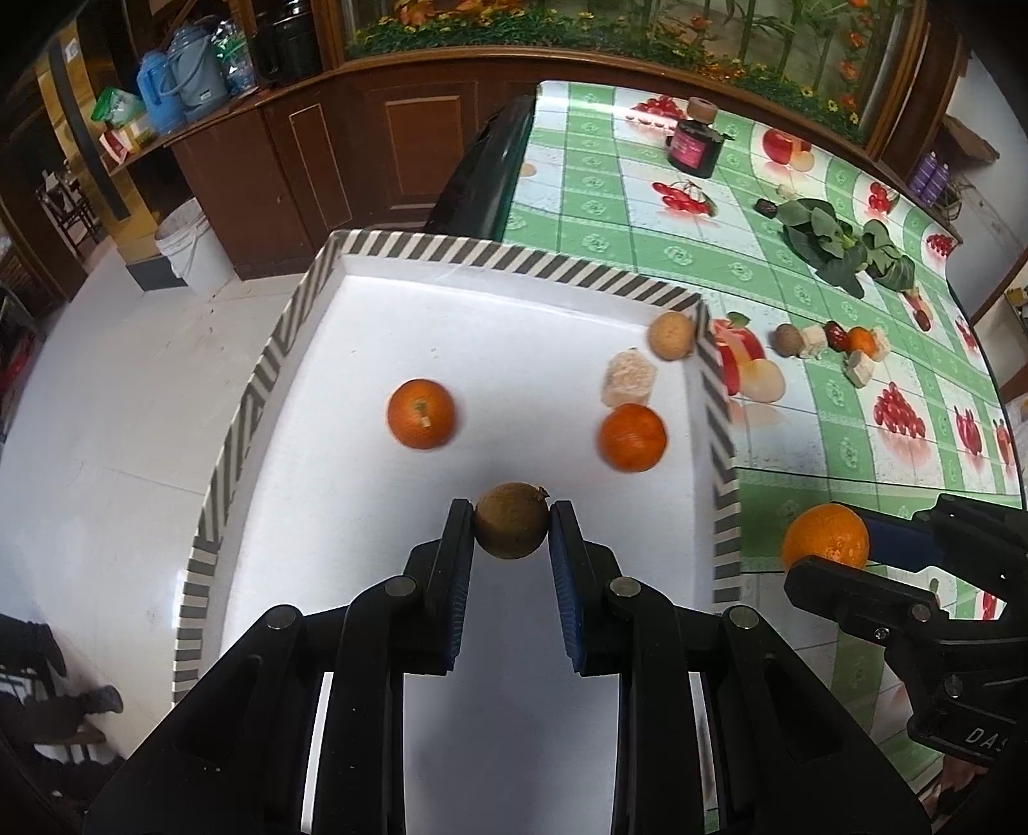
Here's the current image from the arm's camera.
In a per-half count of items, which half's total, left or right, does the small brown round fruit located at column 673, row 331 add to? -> right
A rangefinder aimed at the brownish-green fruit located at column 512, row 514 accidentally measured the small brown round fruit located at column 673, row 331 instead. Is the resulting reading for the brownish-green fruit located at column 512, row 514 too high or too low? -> too high
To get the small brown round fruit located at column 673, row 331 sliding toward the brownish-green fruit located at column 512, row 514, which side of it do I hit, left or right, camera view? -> right
